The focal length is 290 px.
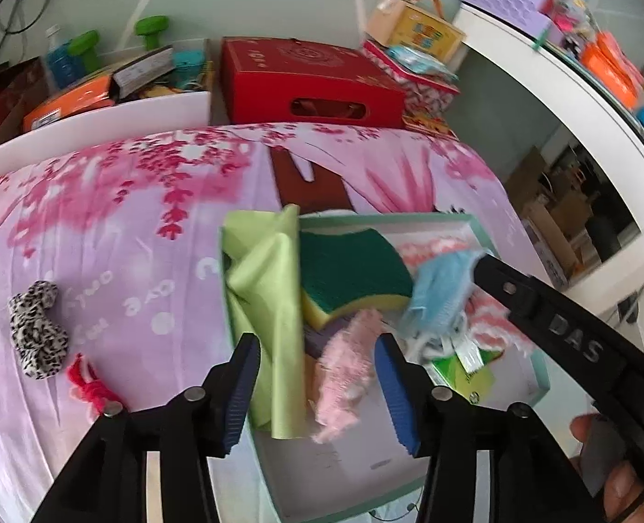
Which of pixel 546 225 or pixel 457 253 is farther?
pixel 546 225

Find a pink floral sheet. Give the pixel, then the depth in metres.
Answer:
(132, 209), 0.233 metres

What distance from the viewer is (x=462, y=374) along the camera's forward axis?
204mm

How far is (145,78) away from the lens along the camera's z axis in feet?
0.97

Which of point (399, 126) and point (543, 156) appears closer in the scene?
point (399, 126)

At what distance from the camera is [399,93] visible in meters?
0.47

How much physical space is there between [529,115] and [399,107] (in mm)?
1091

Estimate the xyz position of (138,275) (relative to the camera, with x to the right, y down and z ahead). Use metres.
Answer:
(-0.155, 0.011, 0.205)

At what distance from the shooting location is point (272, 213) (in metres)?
0.23

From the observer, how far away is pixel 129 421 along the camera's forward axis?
0.196 feet

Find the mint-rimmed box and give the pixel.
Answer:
(543, 368)

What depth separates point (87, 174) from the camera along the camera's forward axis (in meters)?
0.24

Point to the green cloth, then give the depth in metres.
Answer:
[266,287], 0.196 metres

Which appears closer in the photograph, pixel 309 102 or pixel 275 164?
pixel 275 164

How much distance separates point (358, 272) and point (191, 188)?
18.9 centimetres

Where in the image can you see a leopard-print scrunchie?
(37, 329)

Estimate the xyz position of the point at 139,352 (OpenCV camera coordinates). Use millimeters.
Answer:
(-137, 68, 174)

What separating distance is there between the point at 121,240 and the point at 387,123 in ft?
1.64

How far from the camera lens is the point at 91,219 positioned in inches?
8.38

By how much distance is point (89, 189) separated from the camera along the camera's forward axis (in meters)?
0.23

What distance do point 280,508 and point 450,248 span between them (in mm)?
261

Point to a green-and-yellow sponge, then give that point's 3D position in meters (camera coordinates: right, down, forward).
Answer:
(354, 278), at (0.024, 0.013, 0.207)
